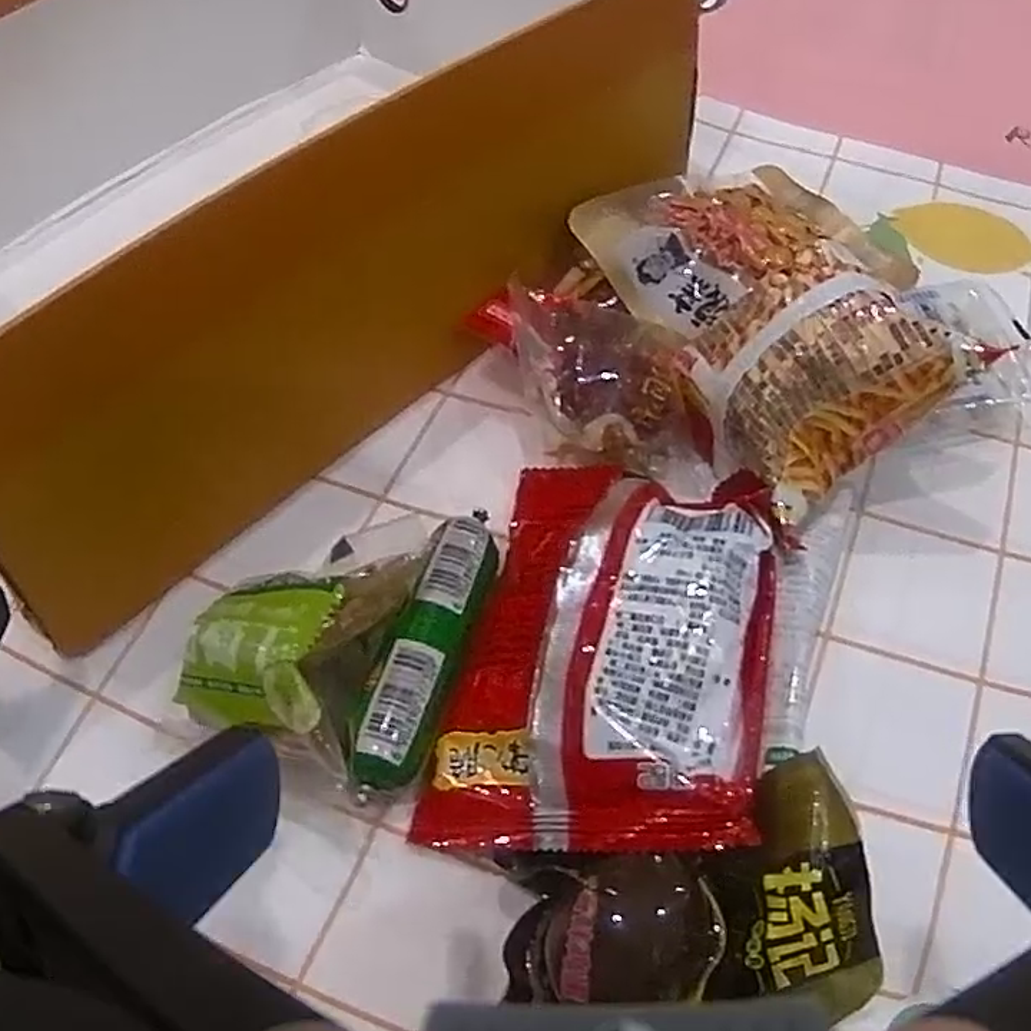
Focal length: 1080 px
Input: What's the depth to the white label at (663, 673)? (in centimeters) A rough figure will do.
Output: 27 cm or so.
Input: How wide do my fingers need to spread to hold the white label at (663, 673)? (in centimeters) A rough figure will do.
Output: It's about 4 cm across.
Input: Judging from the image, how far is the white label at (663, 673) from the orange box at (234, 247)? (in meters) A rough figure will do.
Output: They're about 0.16 m apart.
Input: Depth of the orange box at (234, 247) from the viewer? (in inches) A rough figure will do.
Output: About 11 in.
